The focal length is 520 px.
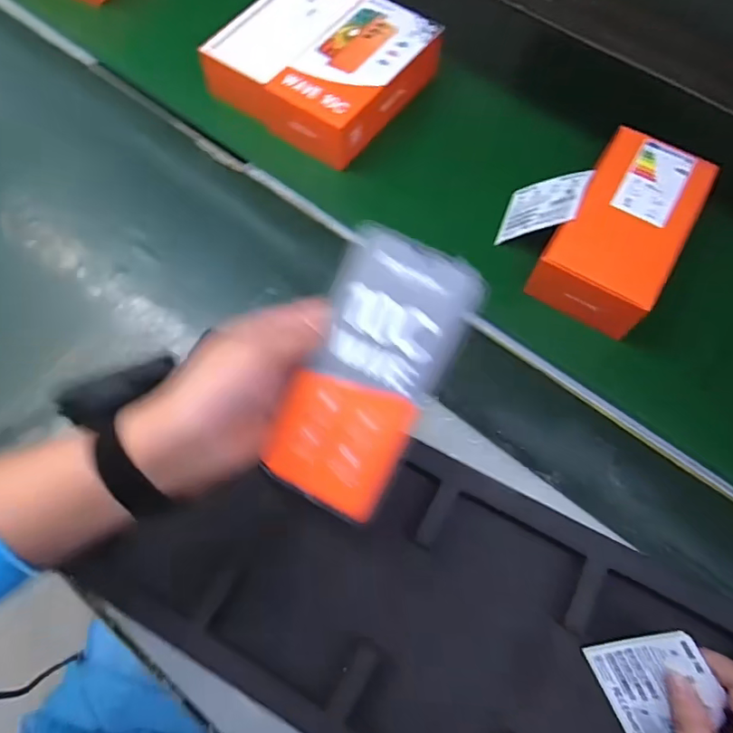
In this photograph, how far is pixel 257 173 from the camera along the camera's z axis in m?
0.563

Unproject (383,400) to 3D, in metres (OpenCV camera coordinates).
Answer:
(0.010, 0.021, 0.323)

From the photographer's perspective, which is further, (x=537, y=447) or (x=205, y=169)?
(x=205, y=169)

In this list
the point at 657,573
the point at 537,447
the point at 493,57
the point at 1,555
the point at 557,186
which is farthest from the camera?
the point at 493,57

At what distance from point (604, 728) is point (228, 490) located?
316 mm

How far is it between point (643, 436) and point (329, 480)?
270 millimetres

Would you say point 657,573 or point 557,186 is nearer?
point 657,573

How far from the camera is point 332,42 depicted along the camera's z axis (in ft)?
1.882

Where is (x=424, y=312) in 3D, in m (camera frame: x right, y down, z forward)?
(0.035, -0.033, 0.322)

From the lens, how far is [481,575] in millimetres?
384

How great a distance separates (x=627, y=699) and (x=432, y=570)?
0.152m

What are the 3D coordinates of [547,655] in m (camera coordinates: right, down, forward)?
(0.130, 0.209, 0.377)

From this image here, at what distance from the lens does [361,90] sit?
53.8 centimetres

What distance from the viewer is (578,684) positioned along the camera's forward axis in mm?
370

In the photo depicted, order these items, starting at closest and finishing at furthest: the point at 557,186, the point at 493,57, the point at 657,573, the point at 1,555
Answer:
the point at 1,555 → the point at 657,573 → the point at 557,186 → the point at 493,57

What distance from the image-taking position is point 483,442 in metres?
0.444

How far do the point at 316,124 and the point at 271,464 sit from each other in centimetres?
36.2

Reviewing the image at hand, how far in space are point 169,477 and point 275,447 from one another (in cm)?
7.1

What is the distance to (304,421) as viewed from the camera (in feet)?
1.087

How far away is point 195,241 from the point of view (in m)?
0.526

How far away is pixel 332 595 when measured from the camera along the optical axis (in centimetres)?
39.8

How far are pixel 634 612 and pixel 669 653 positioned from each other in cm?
3.5

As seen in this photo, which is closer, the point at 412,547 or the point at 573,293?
the point at 412,547
